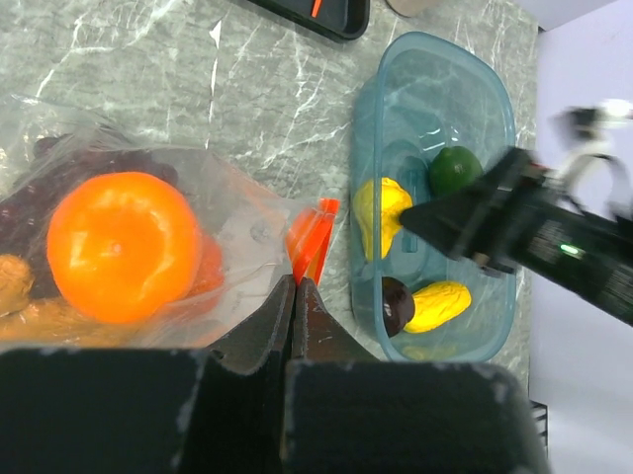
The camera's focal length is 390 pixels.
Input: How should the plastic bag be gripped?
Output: Gently, pinching a loose edge.
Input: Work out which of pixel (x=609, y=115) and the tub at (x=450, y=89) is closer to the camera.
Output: Pixel (x=609, y=115).
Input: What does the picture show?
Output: A robot's wrist view of a marble-patterned surface with a clear plastic bag of round and bumpy produce-like items, a clear bluish tub holding yellow, green and dark items, and another dark robot arm reaching over the tub.
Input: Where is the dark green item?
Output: It is in the clear bluish tub.
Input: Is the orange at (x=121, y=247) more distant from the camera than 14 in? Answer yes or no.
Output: No.
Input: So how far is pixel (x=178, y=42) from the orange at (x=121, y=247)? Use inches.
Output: 8.8 in.
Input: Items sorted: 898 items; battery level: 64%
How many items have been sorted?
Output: 898 items have been sorted.
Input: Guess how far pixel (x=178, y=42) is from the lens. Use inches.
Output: 13.3 in.
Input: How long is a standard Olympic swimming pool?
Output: 50 metres.
